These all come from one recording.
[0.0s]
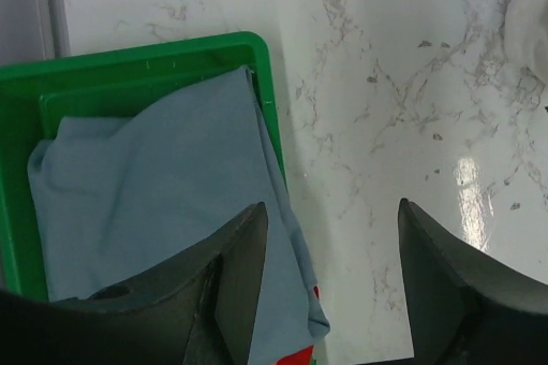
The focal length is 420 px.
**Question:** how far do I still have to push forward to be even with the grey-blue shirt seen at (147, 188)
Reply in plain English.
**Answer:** Around 11.6cm forward.

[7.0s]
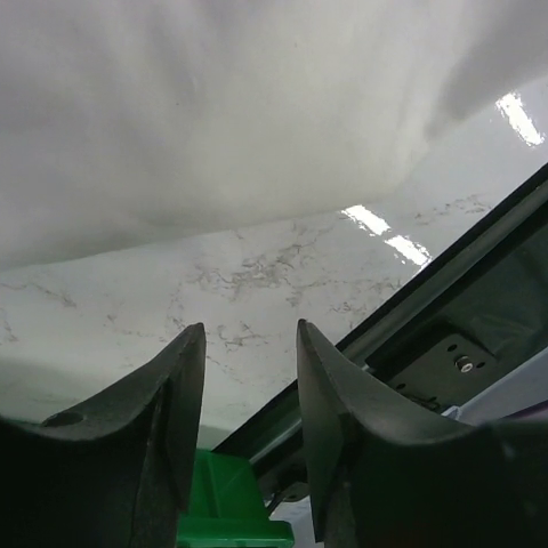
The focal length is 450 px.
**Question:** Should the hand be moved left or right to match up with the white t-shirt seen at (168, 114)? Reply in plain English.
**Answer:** Should be left.

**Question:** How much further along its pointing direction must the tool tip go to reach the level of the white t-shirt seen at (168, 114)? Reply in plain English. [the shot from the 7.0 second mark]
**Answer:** Around 5.2cm forward.

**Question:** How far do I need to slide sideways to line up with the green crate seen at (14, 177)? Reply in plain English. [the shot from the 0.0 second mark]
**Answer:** Best guess: 27.4cm to the left.

